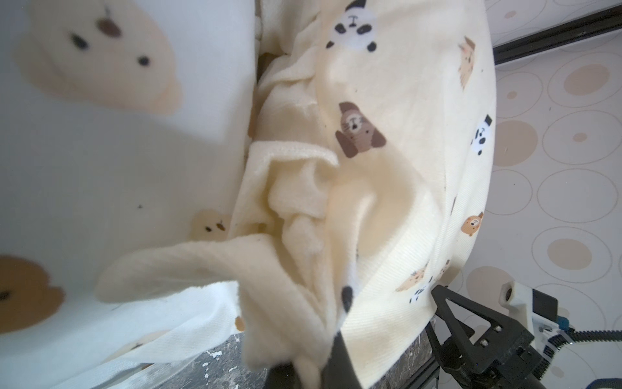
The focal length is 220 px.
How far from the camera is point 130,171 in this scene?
0.08 meters

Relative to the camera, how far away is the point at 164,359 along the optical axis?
15.3cm

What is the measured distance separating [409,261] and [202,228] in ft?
0.36

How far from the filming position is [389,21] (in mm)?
110

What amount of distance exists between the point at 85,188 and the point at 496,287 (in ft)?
2.45

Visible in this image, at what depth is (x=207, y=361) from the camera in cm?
19.5

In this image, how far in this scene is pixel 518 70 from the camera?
0.55m

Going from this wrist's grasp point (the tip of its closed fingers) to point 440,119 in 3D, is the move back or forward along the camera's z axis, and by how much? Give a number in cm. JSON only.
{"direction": "forward", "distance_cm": 3.2}

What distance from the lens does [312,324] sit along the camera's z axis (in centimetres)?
6.3

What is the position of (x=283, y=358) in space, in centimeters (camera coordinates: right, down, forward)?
(-0.7, 4.4, 6.2)

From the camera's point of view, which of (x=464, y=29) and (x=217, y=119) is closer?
(x=217, y=119)

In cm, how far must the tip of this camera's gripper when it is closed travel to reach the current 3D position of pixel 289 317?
4.1

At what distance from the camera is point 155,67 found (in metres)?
0.08

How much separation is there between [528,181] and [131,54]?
0.73m

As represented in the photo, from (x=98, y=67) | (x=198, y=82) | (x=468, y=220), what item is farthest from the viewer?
(x=468, y=220)

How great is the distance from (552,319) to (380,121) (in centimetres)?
34.0

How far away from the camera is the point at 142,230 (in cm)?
9.4

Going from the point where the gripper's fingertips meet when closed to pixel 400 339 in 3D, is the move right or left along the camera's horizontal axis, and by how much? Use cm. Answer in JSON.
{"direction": "right", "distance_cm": 7.0}

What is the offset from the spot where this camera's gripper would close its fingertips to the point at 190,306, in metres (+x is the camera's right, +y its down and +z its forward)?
(-0.073, 0.015, 0.038)

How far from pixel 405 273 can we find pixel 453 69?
12.4 cm

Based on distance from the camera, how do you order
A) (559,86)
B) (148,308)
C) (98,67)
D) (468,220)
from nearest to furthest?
(98,67)
(148,308)
(468,220)
(559,86)

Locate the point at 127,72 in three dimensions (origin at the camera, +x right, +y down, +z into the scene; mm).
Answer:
(-60, -37, 71)

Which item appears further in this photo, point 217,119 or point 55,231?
point 217,119

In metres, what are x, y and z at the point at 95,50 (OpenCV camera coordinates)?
(-0.064, -0.040, 0.065)

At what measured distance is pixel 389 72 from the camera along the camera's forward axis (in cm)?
11.1

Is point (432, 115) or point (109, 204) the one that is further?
point (432, 115)

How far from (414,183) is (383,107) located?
1.53 inches
